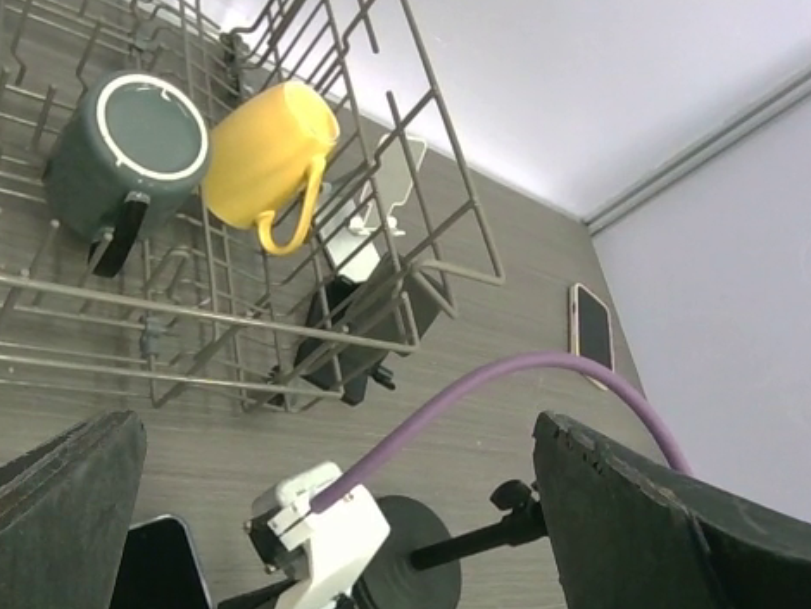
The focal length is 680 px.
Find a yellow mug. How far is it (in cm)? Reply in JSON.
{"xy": [271, 147], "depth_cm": 48.4}
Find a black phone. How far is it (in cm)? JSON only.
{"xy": [161, 590], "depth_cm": 41.5}
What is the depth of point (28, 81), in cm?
53.2
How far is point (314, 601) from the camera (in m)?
0.300
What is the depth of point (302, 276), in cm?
62.6
